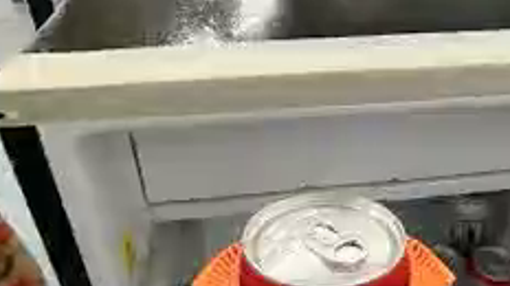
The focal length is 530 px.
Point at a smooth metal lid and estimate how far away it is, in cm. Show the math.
Position in the image: (315, 240)
Edges: (242, 243), (405, 243)
Size in pixels = 405 - 242 = 163 px
True size: about 5.7 cm
Depth = focal length * true size / size in pixels = 530 * 5.7 / 163 = 18.5 cm
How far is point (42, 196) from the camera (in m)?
0.292
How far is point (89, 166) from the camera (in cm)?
29.6
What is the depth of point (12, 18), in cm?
284.8
